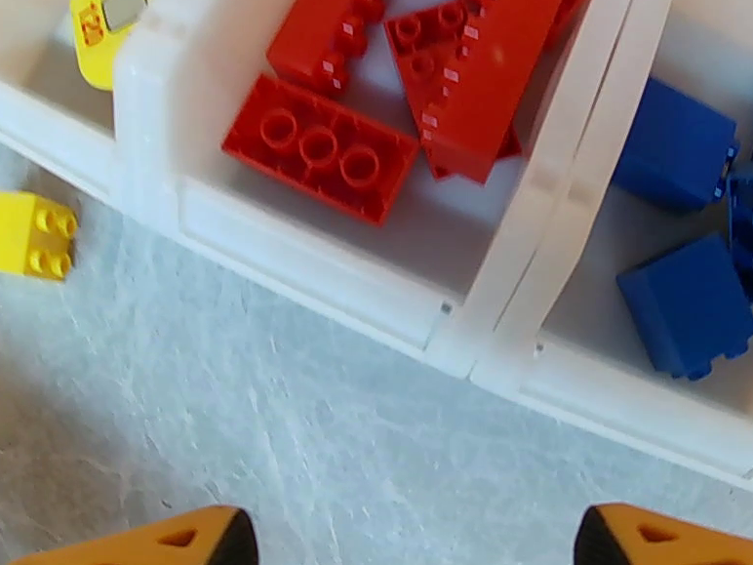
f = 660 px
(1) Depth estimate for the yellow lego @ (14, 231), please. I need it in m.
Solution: Somewhere near 0.22 meters.
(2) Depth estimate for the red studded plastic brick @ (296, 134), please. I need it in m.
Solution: Somewhere near 0.22 meters.
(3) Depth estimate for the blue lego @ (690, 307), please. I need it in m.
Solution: Somewhere near 0.19 meters.
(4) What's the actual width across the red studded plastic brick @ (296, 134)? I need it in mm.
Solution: Somewhere near 32 millimeters.
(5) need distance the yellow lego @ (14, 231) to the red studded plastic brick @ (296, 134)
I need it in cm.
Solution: The distance is about 12 centimeters.
